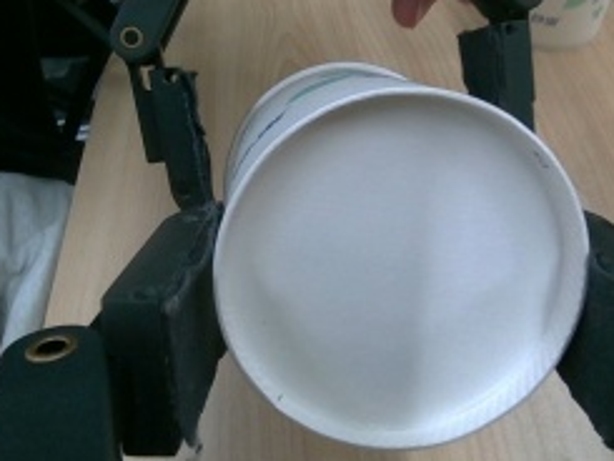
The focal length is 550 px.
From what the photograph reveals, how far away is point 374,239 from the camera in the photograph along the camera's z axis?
0.08 meters

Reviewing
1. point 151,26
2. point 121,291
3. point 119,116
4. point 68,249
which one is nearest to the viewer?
point 121,291

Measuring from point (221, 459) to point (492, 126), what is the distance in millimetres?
175

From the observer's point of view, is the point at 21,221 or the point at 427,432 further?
the point at 21,221

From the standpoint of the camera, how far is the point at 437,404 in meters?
0.09

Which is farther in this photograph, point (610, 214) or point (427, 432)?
point (610, 214)

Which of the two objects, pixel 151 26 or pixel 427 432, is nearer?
pixel 427 432

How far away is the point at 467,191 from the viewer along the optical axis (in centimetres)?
7.8

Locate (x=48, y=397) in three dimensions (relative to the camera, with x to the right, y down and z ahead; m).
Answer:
(-0.029, 0.018, 0.062)

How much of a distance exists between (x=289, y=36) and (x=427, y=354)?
30.5 cm

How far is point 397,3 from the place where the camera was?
0.17 meters

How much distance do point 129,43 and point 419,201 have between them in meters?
0.08

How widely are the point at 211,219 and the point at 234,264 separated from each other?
1.4 centimetres

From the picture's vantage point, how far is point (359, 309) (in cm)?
8.2

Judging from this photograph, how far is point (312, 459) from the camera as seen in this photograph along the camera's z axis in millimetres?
200

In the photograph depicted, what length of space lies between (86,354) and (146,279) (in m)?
0.01

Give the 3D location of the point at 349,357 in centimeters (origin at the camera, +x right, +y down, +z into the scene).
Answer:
(0.7, 1.9, 8.4)

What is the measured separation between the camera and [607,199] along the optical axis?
0.24 m

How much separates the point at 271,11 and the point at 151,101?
268 millimetres

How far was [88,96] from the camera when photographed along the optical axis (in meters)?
0.36

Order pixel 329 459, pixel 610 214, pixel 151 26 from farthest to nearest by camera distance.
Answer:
pixel 610 214 → pixel 329 459 → pixel 151 26

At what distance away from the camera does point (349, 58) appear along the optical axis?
32.6 cm

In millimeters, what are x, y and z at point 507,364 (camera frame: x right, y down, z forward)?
(31, 21, 83)
